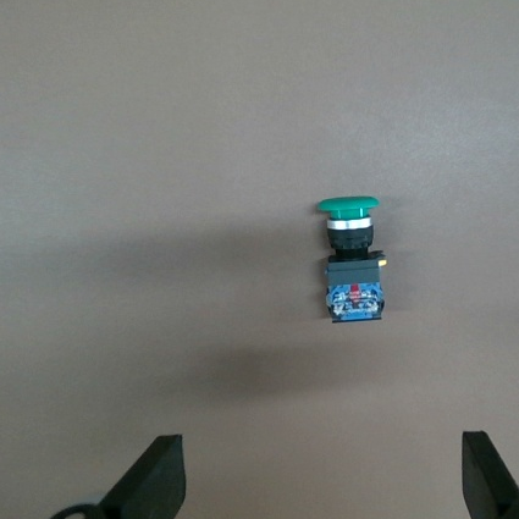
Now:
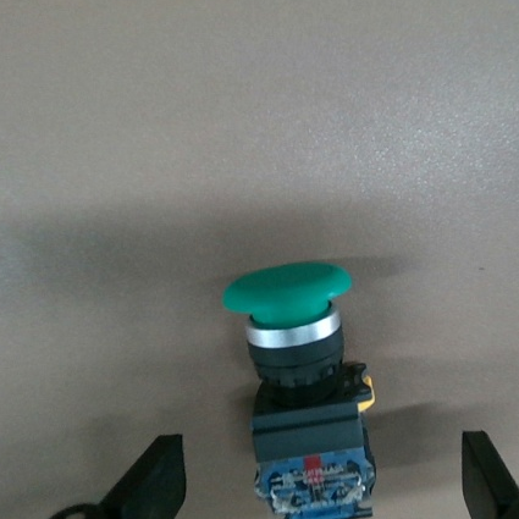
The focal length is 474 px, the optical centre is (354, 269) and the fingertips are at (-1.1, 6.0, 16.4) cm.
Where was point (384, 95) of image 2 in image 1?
[401, 114]
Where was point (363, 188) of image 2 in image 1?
[387, 161]
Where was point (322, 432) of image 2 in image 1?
[360, 273]
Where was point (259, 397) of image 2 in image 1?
[330, 257]
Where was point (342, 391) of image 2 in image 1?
[370, 256]
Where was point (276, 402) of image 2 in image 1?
[339, 257]
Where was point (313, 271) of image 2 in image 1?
[359, 199]
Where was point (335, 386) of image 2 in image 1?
[367, 254]
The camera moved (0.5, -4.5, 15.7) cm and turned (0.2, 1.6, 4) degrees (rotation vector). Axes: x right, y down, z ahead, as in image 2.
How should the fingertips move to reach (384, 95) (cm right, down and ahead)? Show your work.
Same point in image 1: (401, 114)
Lens distortion: small
Corrected for the turn = (401, 114) rotated by (-0.2, -1.6, -4) degrees = (377, 114)
Parallax in y = 114 - 95 = 19 px
Pixels from centre = 114 - 269 = -155 px
Depth = (focal length * move down - pixels from centre * move ahead) / parallax = (474 * (-4.5) - (-155) * 15.7) / 19 = (-2133 - (-2433.5)) / 19 = 300.5 / 19 = 15.8 cm
Right of the camera = (x - centre x) * depth / focal length = (384 - 354) * 15.8 / 474 = 1.0 cm
Down from the camera = (y - centre y) * depth / focal length = (95 - 269) * 15.8 / 474 = -5.8 cm
From the fingertips = (right, down, depth) - fingertips = (1.0, -5.8, 15.8) - (-1.1, 6.0, 16.4) = (2.1, -11.8, -0.6) cm
Between the fingers? no
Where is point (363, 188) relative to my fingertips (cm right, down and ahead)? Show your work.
Same point in image 1: (387, 161)
Lens distortion: small
Corrected for the turn = (387, 161) rotated by (-0.2, -1.6, -4) degrees = (366, 161)
Parallax in y = 161 - 188 = -27 px
Pixels from centre = 161 - 269 = -108 px
Depth = (focal length * move down - pixels from centre * move ahead) / parallax = (474 * (-4.5) - (-108) * 15.7) / (-27) = (-2133 - (-1695.6)) / (-27) = -437.4 / (-27) = 16.2 cm
Right of the camera = (x - centre x) * depth / focal length = (363 - 354) * 16.2 / 474 = 0.3 cm
Down from the camera = (y - centre y) * depth / focal length = (188 - 269) * 16.2 / 474 = -2.8 cm
From the fingertips = (right, down, depth) - fingertips = (0.3, -2.8, 16.2) - (-1.1, 6.0, 16.4) = (1.4, -8.8, -0.2) cm
Between the fingers? no
